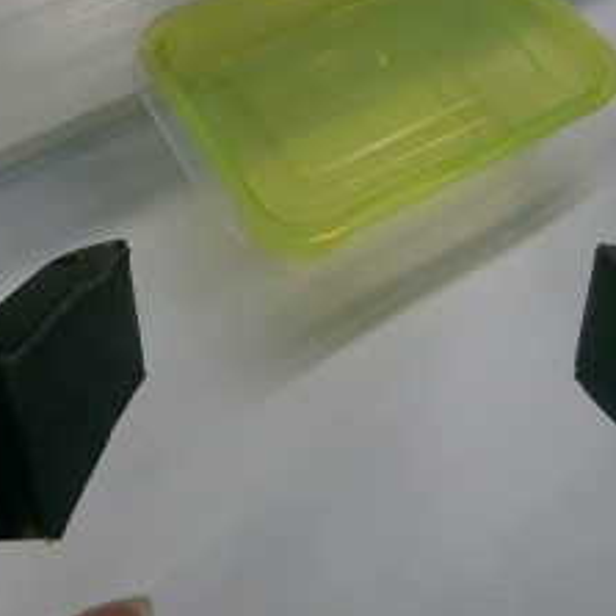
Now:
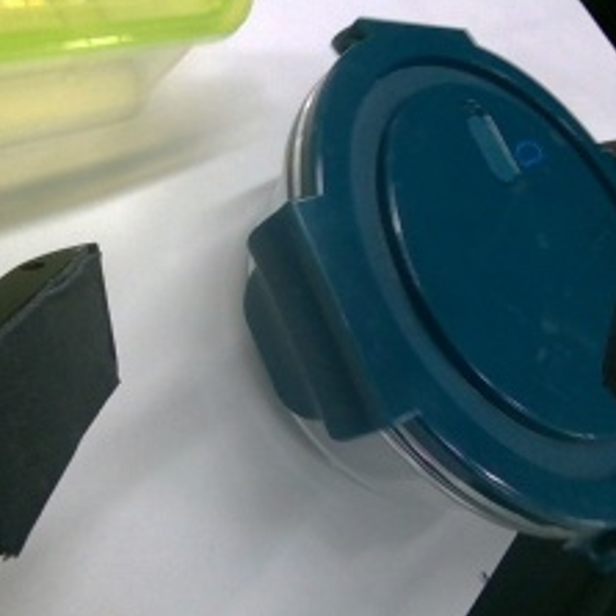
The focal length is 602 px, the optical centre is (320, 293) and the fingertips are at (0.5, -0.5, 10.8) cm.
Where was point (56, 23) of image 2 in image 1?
[474, 141]
